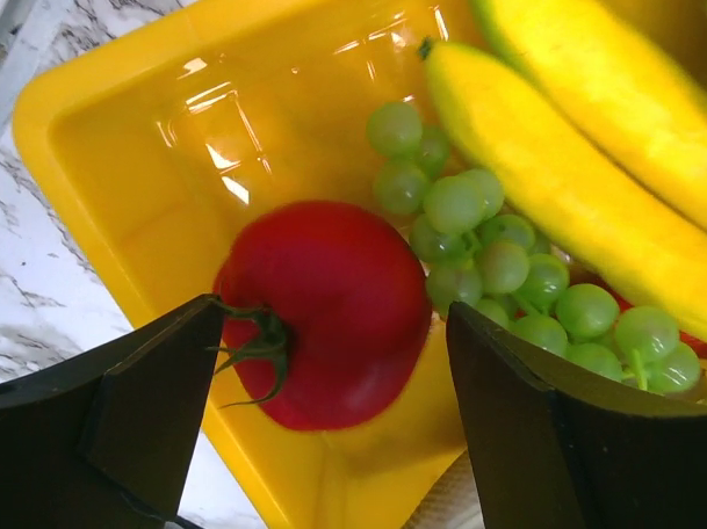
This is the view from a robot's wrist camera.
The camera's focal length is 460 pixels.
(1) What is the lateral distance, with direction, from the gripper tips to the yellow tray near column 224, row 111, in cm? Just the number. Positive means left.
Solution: +4.4
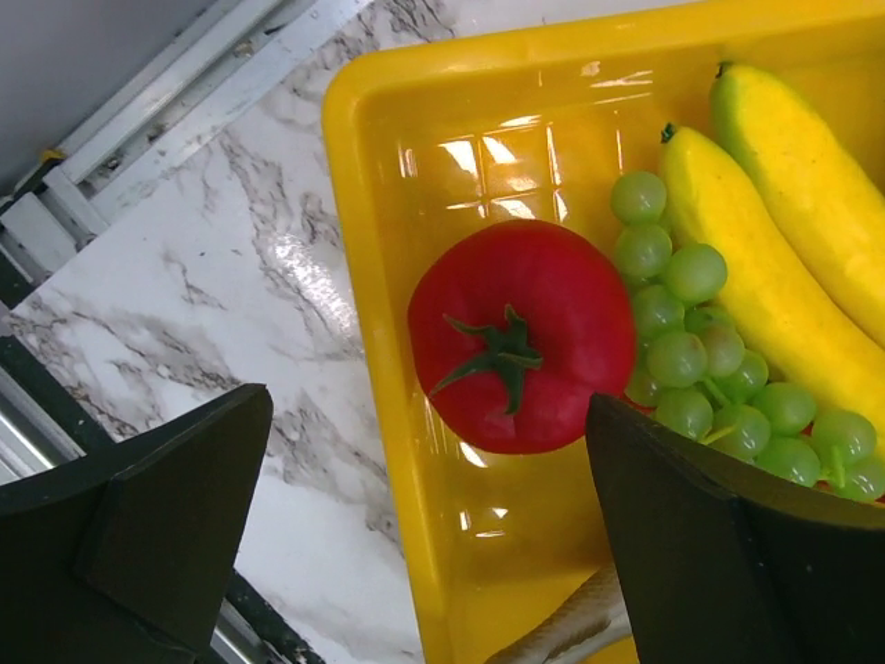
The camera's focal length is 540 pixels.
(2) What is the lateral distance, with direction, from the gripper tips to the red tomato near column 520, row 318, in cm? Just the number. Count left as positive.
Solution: -2.9
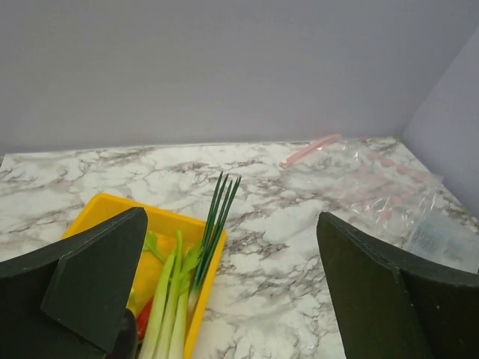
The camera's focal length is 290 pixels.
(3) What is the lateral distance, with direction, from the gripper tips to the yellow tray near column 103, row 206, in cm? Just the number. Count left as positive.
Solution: +24.2
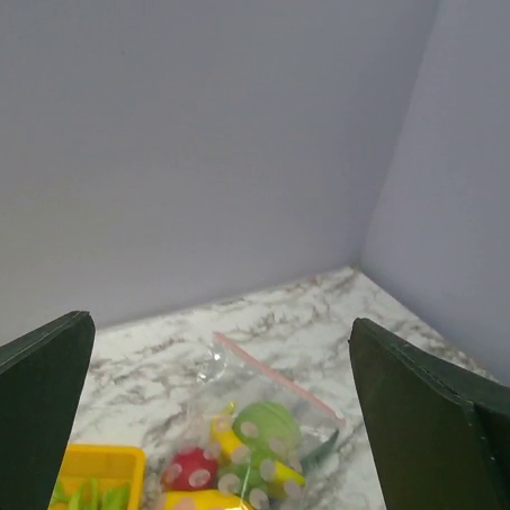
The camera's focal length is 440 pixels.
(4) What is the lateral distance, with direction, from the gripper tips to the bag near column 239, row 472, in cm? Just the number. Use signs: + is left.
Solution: -1.0
